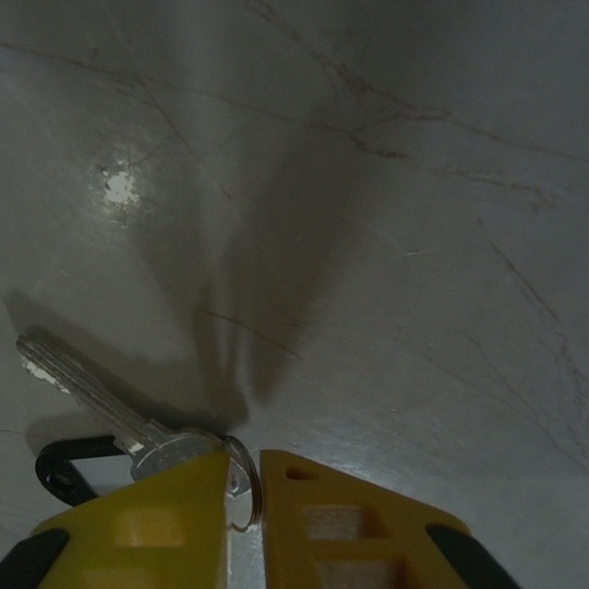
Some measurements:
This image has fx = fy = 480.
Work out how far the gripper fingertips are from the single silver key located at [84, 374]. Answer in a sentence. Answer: The Euclidean distance from the gripper fingertips to the single silver key located at [84, 374] is 0.037 metres.
